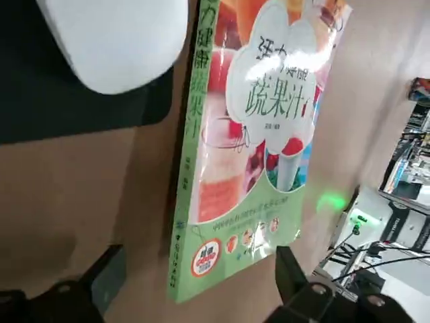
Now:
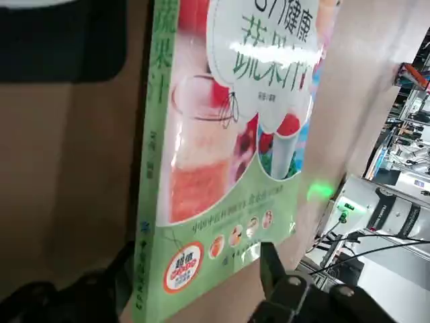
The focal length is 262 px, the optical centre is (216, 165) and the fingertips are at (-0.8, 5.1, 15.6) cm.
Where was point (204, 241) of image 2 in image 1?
[222, 239]
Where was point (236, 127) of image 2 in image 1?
[247, 151]
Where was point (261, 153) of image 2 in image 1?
[268, 170]
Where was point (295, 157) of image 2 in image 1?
[299, 172]
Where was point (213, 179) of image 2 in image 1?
[229, 190]
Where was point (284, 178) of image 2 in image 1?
[289, 190]
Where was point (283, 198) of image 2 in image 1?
[288, 208]
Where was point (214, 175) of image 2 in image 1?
[230, 188]
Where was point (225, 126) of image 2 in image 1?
[239, 151]
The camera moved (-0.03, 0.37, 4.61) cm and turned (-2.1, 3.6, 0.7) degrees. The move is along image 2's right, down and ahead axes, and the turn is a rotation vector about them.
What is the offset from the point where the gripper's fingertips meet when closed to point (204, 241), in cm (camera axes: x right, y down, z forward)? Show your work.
Same point in image 1: (222, 239)
Lens distortion: small, but the point shifts too little to triangulate reliably
Depth by eye ~ 15.2 cm
Right of the camera = (x - centre x) * depth / focal length = (204 - 216) * 15.2 / 262 = -0.7 cm
Down from the camera = (y - centre y) * depth / focal length = (241 - 165) * 15.2 / 262 = 4.4 cm
Offset = (right, down, depth) - fingertips = (-0.7, 4.4, 15.2) - (-0.8, 5.1, 15.6) = (0.1, -0.7, -0.4) cm
Between the fingers? yes
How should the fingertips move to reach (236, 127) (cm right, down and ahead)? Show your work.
Same point in image 1: (247, 151)
Lens distortion: small
Corrected for the turn = (247, 151) rotated by (2.1, -3.6, -0.7) degrees = (230, 141)
Shift in y = 141 - 127 = 14 px
Pixels from centre = 141 - 165 = -24 px
Depth = (focal length * move down - pixels from centre * move ahead) / shift = (262 * 0.37 - (-24) * 4.61) / 14 = (96.94 - (-110.64)) / 14 = 207.58 / 14 = 14.8 cm
Right of the camera = (x - centre x) * depth / focal length = (236 - 216) * 14.8 / 262 = 1.1 cm
Down from the camera = (y - centre y) * depth / focal length = (127 - 165) * 14.8 / 262 = -2.1 cm
Offset = (right, down, depth) - fingertips = (1.1, -2.1, 14.8) - (-0.8, 5.1, 15.6) = (1.9, -7.2, -0.8) cm
Between the fingers? no
